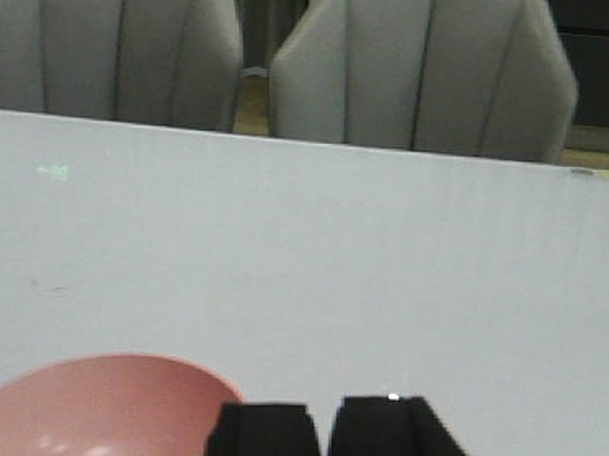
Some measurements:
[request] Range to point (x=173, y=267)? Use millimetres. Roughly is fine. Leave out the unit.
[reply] 634
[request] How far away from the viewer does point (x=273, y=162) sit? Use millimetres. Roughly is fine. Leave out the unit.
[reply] 874
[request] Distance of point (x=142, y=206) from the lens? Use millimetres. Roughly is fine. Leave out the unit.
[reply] 740
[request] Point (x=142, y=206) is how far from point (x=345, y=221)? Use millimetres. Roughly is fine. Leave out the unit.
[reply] 187
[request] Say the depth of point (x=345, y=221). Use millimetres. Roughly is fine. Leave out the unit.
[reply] 740
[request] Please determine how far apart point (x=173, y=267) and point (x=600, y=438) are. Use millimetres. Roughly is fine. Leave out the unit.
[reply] 333
